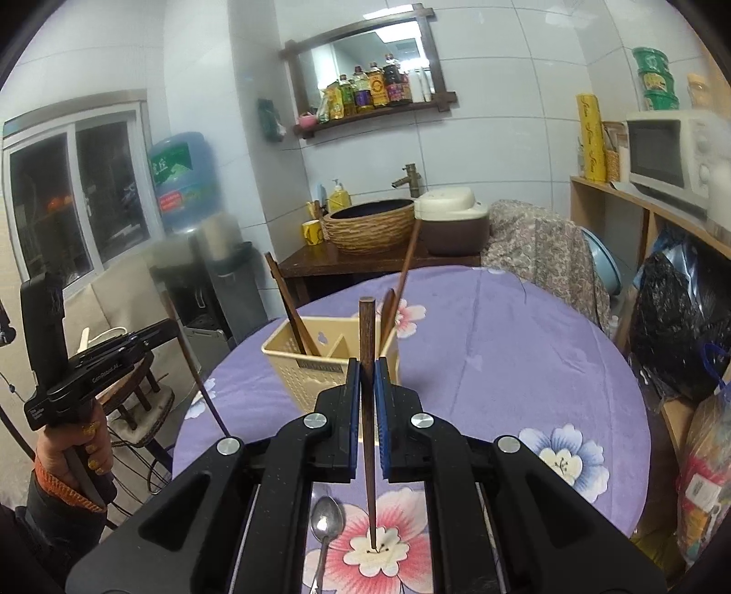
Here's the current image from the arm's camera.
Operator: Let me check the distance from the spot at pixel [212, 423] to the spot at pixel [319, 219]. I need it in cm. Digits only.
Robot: 107.0
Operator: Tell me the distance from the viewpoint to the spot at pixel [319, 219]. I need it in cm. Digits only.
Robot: 129.0
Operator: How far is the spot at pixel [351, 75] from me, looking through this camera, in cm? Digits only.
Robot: 100.7
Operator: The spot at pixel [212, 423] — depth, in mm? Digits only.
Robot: 388
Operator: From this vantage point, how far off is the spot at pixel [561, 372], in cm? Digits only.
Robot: 34.0
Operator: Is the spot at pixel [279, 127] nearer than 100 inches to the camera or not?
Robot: Yes
